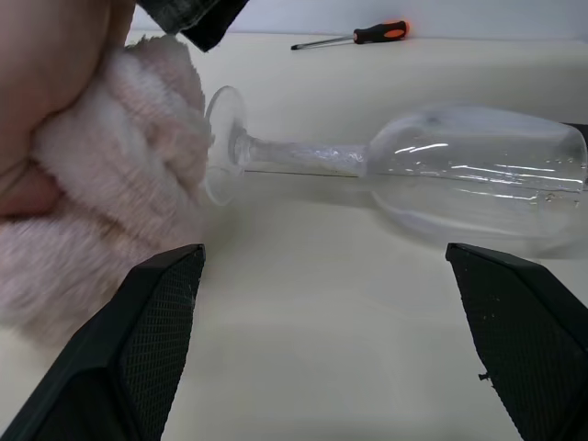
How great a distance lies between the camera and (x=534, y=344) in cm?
6.7

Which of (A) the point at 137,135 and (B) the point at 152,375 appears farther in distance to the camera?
(A) the point at 137,135

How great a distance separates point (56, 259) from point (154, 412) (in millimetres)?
59

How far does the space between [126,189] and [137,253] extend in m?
0.022

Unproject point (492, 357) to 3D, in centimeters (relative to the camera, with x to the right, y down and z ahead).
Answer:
(4.5, 3.1, 7.9)

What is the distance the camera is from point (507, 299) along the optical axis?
7.5 centimetres

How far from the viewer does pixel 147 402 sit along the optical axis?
0.211 feet

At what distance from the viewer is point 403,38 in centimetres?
54.7

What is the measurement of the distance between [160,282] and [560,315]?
73 mm

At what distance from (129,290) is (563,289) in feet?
0.273

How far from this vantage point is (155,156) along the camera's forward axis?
11.6 centimetres

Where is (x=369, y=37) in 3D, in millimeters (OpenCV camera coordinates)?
(115, -255, 510)

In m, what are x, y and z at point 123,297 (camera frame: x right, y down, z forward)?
(-0.031, 0.015, 0.068)

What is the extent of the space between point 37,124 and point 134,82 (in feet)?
0.095

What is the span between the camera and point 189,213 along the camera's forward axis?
5.19 inches

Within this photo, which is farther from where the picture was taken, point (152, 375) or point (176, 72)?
point (176, 72)

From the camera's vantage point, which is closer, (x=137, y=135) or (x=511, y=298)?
(x=511, y=298)

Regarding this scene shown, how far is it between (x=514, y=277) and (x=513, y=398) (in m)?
0.024

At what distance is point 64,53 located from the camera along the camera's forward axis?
94 millimetres

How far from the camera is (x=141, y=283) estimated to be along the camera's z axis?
71 mm

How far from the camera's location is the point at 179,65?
0.397 feet
